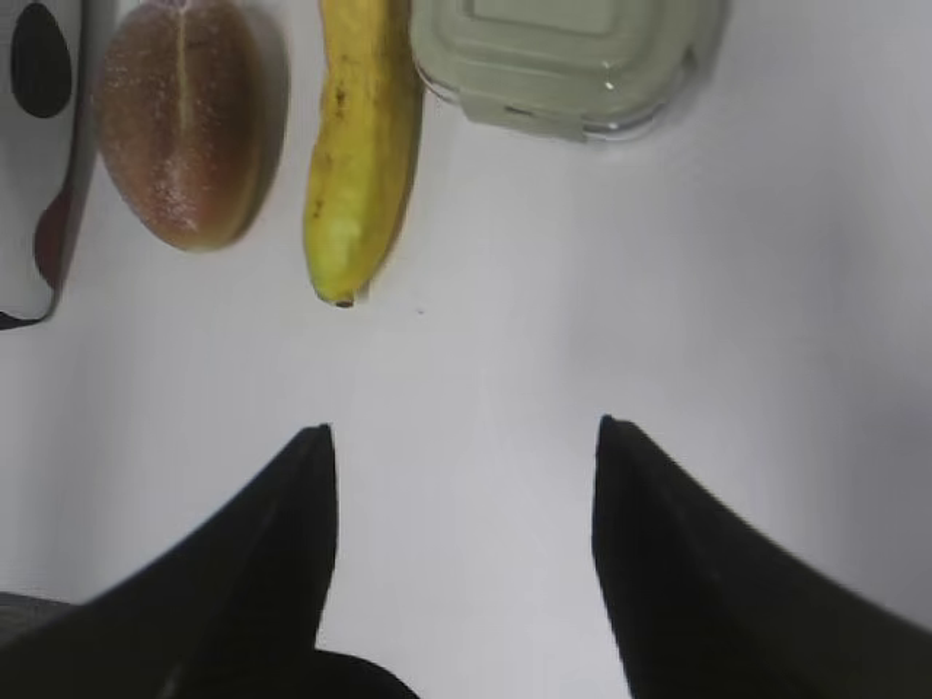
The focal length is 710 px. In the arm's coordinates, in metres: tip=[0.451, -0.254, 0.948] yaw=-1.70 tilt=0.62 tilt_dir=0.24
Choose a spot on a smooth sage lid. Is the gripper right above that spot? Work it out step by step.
Smooth sage lid: pixel (571, 69)
Where the gripper would land: (558, 444)
Gap right in the image ≈ 0.014 m
Gap up in the image ≈ 0.126 m
Image right, in the arm's axes = (cos(yaw), sin(yaw)) = (cos(-1.70), sin(-1.70)) = (-0.129, -0.992)
Image up, in the arm's axes = (-sin(yaw), cos(yaw)) = (0.992, -0.129)
Move = gap right · image right + gap up · image up = 0.014 · (-0.129, -0.992) + 0.126 · (0.992, -0.129) = (0.123, -0.030) m
Target = tip + move = (0.451, -0.254) + (0.123, -0.030) = (0.574, -0.284) m
Length of the move = √(0.123² + (-0.030)²) = 0.127 m
Lined up (within 0.02 m)? 0.127 ≥ 0.02, so no
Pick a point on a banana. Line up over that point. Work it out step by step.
Banana: pixel (364, 159)
Where the gripper would land: (558, 444)
Gap right in the image ≈ -0.072 m
Gap up in the image ≈ 0.115 m
Image right, in the arm's axes = (cos(yaw), sin(yaw)) = (cos(-1.70), sin(-1.70)) = (-0.129, -0.992)
Image up, in the arm's axes = (-sin(yaw), cos(yaw)) = (0.992, -0.129)
Move = gap right · image right + gap up · image up = -0.072 · (-0.129, -0.992) + 0.115 · (0.992, -0.129) = (0.123, 0.057) m
Target = tip + move = (0.451, -0.254) + (0.123, 0.057) = (0.574, -0.197) m
Length of the move = √(0.123² + 0.057²) = 0.136 m
Lined up already (within 0.02 m)? 0.136 ≥ 0.02, so no
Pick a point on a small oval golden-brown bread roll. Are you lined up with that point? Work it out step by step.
Small oval golden-brown bread roll: pixel (179, 86)
Where the gripper would land: (558, 444)
Gap right in the image ≈ -0.145 m
Gap up in the image ≈ 0.145 m
Image right, in the arm's axes = (cos(yaw), sin(yaw)) = (cos(-1.70), sin(-1.70)) = (-0.129, -0.992)
Image up, in the arm's axes = (-sin(yaw), cos(yaw)) = (0.992, -0.129)
Move = gap right · image right + gap up · image up = -0.145 · (-0.129, -0.992) + 0.145 · (0.992, -0.129) = (0.163, 0.125) m
Target = tip + move = (0.451, -0.254) + (0.163, 0.125) = (0.614, -0.129) m
Length of the move = √(0.163² + 0.125²) = 0.205 m
Lined up (within 0.02 m)? 0.205 ≥ 0.02, so no
